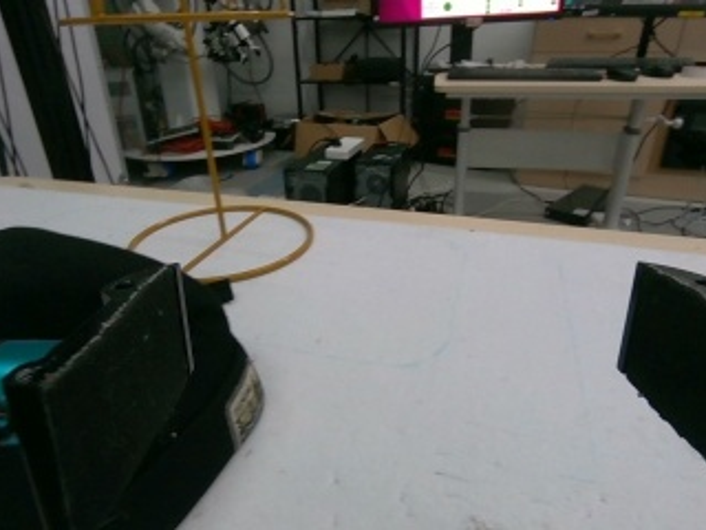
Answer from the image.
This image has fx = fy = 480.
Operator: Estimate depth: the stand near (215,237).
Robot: Around 43.0 cm.
